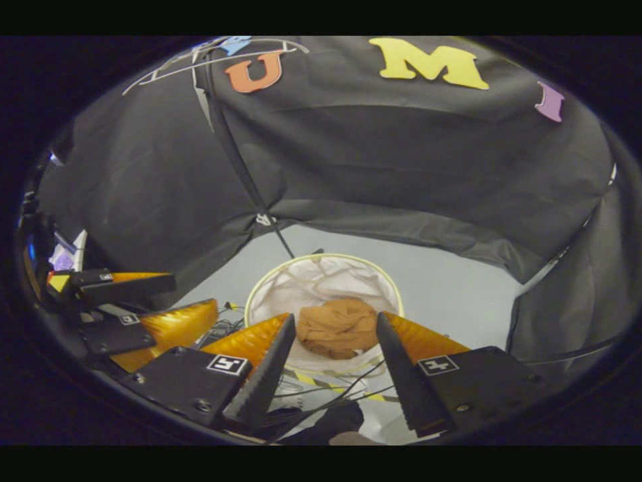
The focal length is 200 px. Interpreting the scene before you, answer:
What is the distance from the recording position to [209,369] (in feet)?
0.196

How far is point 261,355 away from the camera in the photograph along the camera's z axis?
0.092 m

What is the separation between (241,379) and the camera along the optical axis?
0.060 meters

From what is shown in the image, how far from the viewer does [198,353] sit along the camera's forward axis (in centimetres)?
7.1

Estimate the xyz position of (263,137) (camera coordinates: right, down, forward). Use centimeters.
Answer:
(-23.2, -46.2, 66.0)

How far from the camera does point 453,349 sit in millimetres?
79

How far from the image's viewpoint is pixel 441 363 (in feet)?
0.203

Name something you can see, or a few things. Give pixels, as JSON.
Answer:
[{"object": "bare wire hanger", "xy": [221, 57]}, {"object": "hamper", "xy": [281, 281]}]

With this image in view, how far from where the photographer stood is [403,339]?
0.334ft

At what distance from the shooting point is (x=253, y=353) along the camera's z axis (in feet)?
0.302
